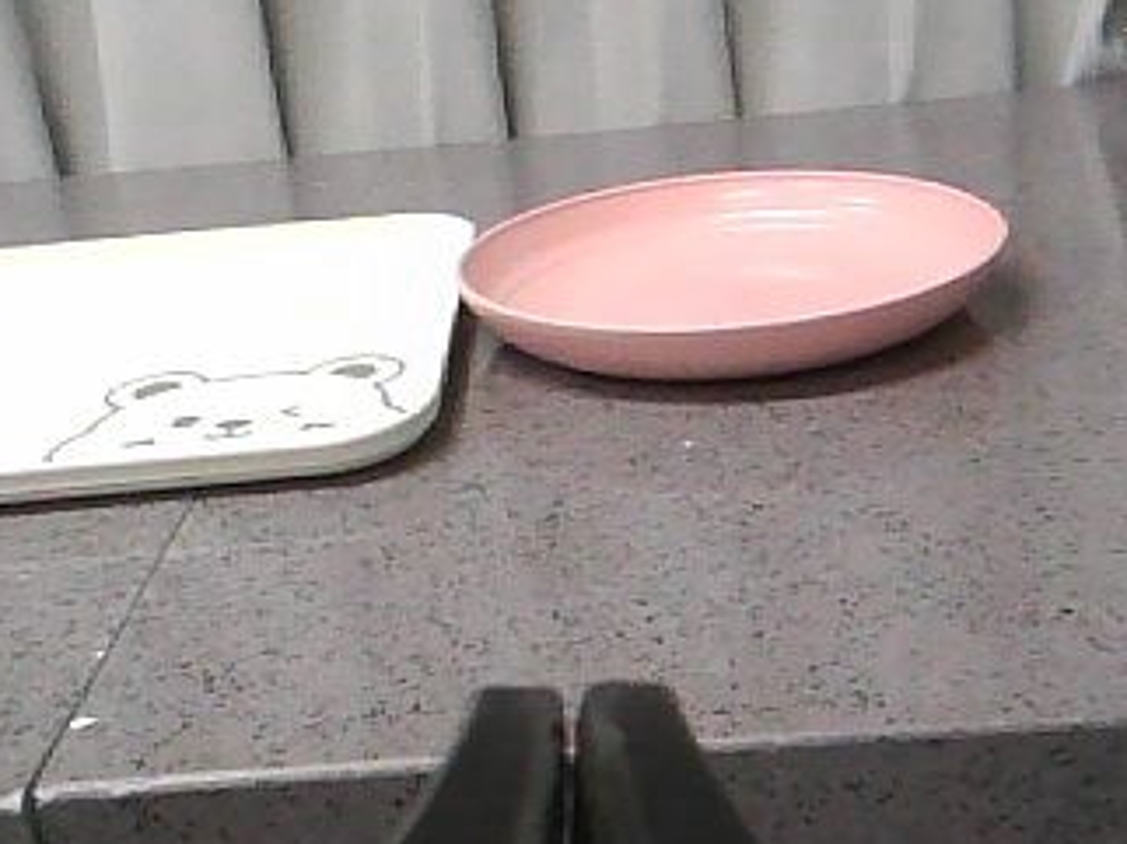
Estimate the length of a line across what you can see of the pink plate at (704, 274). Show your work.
Physical size ≈ 19.0 cm
Edges: (463, 274), (981, 274)
Size in pixels = 981 - 463 = 518 px
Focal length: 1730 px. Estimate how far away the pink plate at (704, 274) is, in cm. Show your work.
Distance = focal length * physical size / size in pixels = 1730 * 19.0 / 518 = 63.5 cm
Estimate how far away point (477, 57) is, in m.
0.97
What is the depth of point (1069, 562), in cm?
43.4
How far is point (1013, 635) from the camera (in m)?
0.40
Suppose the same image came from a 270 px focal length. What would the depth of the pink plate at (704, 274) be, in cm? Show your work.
Distance = focal length * physical size / size in pixels = 270 * 19.0 / 518 = 9.9 cm
